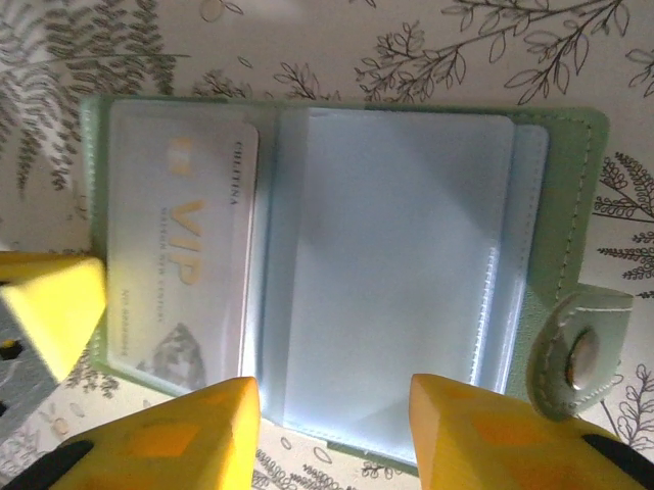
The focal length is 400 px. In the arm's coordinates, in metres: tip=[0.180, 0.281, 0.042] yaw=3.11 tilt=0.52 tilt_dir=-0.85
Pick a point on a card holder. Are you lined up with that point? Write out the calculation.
Card holder: at (572, 174)
Where the gripper would land: (360, 366)
Error right in the picture: about 0.051 m
Error up in the picture: about 0.052 m
Picture right, in the arm's axes = (cos(yaw), sin(yaw)) = (cos(3.11), sin(3.11)) = (-1.000, 0.032)
Picture up, in the arm's axes = (-sin(yaw), cos(yaw)) = (-0.032, -1.000)
Move = error right * picture right + error up * picture up = 0.051 * (-1.000, 0.032) + 0.052 * (-0.032, -1.000) = (-0.053, -0.050) m
Goal = tip + move = (0.180, 0.281) + (-0.053, -0.050) = (0.127, 0.231) m
Length of the move = sqrt((-0.053)^2 + (-0.050)^2) = 0.073 m
Lined up (within 0.02 m)? 0.073 >= 0.02, so no
